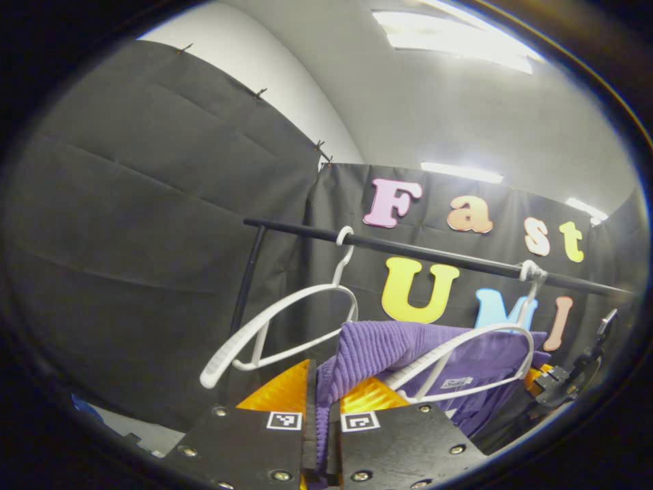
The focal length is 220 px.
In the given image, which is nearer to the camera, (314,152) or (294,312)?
(294,312)

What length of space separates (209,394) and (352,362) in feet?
3.535

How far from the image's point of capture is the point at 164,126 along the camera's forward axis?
0.534 meters

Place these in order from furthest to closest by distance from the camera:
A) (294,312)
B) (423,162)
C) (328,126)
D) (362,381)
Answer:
(423,162) → (328,126) → (294,312) → (362,381)

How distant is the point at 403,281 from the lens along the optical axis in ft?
2.969

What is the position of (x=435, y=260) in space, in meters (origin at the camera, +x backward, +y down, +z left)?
(-0.260, 0.022, -0.144)

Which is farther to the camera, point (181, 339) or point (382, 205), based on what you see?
point (382, 205)

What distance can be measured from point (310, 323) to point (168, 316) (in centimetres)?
62.1

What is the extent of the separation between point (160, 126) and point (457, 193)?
1418 millimetres

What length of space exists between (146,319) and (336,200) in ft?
3.812

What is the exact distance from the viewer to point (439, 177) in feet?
3.520

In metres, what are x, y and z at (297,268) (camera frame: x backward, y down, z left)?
(-1.100, 0.137, 0.148)

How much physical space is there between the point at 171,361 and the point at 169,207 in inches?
27.04

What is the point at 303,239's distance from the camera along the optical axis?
115.7 cm

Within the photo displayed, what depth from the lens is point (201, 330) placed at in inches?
28.30

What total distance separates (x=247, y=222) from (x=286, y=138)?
0.992m

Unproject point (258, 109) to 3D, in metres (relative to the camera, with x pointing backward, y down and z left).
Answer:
(-0.941, -0.855, 0.367)

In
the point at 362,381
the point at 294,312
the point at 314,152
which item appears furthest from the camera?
the point at 314,152

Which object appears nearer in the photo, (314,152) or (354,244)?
(354,244)

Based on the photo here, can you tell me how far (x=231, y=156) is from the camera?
0.846 m

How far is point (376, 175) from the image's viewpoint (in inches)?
48.74

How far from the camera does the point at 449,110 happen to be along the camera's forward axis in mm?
1645

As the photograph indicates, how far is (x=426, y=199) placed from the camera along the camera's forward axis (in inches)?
41.20
